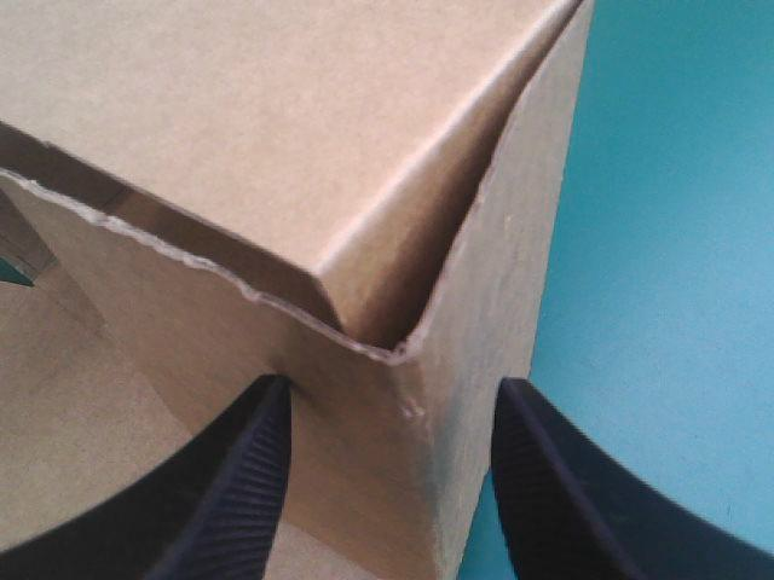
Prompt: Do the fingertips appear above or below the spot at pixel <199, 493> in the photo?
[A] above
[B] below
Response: A

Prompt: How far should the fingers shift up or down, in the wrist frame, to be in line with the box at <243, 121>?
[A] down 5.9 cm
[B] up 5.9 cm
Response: B

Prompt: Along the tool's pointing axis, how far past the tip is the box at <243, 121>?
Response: 0.6 cm.

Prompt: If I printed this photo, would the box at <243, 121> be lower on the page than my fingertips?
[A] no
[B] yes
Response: A

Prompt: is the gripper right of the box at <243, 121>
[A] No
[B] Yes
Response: B

